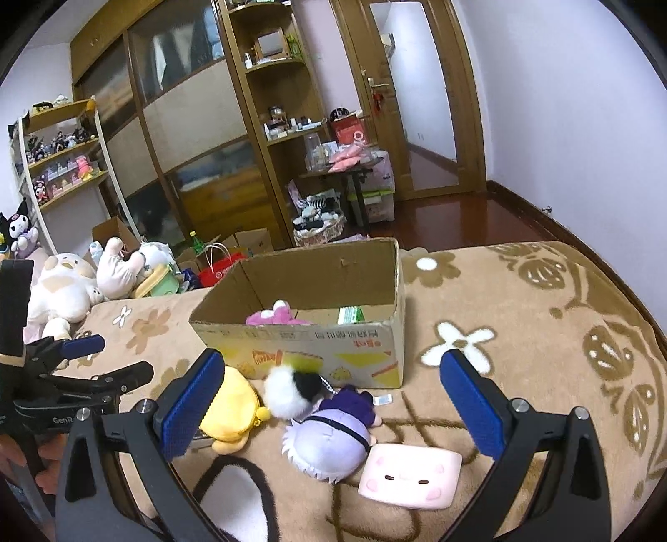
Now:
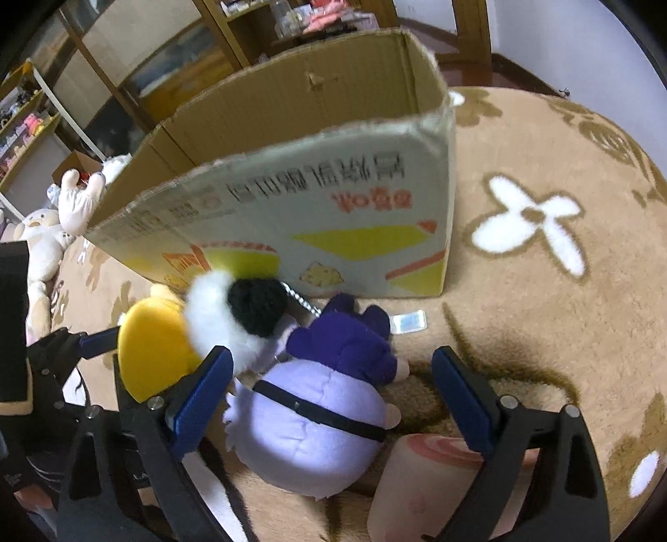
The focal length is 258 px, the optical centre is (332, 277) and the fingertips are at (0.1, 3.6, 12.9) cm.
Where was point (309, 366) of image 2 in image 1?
[333, 410]
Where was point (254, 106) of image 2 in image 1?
[305, 269]
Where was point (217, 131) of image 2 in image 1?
[276, 277]
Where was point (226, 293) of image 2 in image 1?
[292, 376]
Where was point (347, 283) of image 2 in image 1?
[352, 379]
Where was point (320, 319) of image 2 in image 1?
[338, 394]
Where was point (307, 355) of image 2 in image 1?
[332, 407]
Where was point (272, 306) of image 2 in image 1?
[314, 387]
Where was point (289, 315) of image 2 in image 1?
[321, 393]
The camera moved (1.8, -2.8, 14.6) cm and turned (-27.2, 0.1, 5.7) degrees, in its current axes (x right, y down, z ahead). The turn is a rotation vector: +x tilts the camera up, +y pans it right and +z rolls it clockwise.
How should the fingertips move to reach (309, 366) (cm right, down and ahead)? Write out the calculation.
Match in image 1: (333, 410)
Lens distortion: too large to triangulate
Depth ~ 10.6 cm
Right of the camera ~ -1.0 cm
Down from the camera ~ 3.8 cm
Offset = (right, down, depth) - fingertips = (-1.0, 3.8, 10.6) - (0.1, 3.6, 12.9) = (-1.1, 0.2, -2.3) cm
Is that point where the fingertips would close? yes
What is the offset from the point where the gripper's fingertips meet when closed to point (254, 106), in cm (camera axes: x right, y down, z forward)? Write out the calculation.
Match in image 1: (305, 269)
Lens distortion: too large to triangulate
Depth ~ 17.4 cm
Right of the camera ~ -6.6 cm
Down from the camera ~ -14.3 cm
Offset = (right, down, depth) - fingertips = (-6.6, -14.3, 17.4) - (0.1, 3.6, 12.9) = (-6.7, -17.9, 4.5) cm
Is that point where the fingertips would close? no
